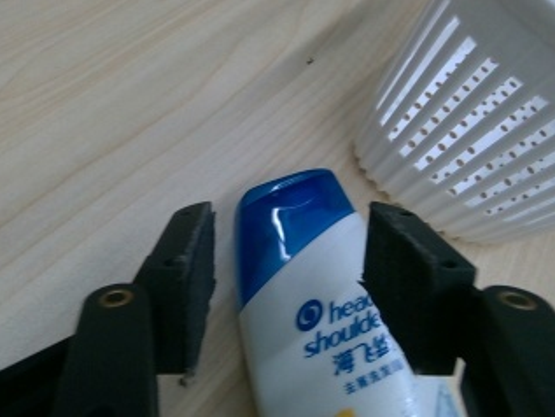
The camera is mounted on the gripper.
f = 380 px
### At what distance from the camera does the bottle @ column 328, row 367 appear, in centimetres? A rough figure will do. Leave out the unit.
11

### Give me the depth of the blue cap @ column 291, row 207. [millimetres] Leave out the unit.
134

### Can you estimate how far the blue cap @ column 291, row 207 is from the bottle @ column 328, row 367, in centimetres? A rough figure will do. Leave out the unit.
5

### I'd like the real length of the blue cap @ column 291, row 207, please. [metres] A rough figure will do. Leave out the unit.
0.05

